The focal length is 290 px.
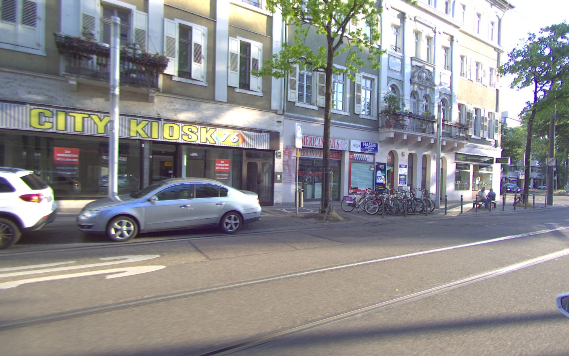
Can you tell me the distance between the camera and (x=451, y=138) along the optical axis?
70.0 feet

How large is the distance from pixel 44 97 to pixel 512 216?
1931cm

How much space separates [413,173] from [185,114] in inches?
628

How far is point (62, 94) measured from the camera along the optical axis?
10147 millimetres

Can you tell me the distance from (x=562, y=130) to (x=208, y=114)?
62.8m

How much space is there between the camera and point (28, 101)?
9590 millimetres

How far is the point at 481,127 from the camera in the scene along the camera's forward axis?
2538 centimetres

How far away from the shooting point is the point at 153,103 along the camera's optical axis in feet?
38.2

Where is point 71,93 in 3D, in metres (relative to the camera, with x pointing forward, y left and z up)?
(10.28, 7.59, 2.93)

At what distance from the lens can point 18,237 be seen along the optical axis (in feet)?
21.6

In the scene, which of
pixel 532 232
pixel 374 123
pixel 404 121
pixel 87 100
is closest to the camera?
pixel 532 232

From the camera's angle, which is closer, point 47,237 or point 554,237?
point 47,237

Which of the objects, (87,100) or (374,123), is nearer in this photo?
(87,100)

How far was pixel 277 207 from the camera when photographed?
1340 cm

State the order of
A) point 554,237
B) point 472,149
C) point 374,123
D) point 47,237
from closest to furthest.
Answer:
point 47,237, point 554,237, point 374,123, point 472,149

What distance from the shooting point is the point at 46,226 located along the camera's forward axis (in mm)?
7720

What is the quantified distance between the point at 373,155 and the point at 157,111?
41.6 feet

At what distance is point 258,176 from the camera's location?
14053 millimetres

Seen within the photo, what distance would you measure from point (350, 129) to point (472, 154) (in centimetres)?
1389

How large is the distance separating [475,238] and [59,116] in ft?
44.2

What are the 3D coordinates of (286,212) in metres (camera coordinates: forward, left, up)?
(11.84, 0.03, -1.27)

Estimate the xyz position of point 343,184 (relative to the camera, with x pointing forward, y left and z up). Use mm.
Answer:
(17265, -3364, -270)

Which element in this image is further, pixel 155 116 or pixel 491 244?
pixel 155 116
